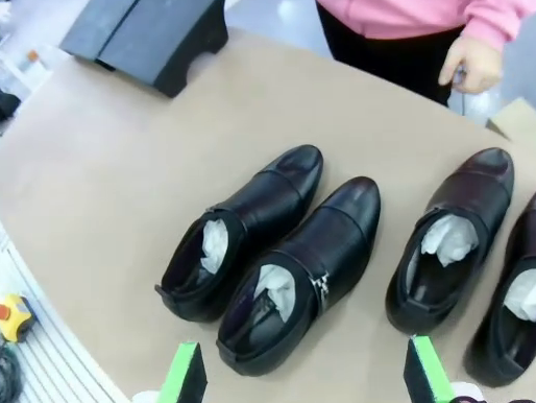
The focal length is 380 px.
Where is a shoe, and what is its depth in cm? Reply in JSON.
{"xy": [300, 279], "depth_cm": 36.6}
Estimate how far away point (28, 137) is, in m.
0.69
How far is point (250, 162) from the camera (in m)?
0.53
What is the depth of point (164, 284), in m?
0.40
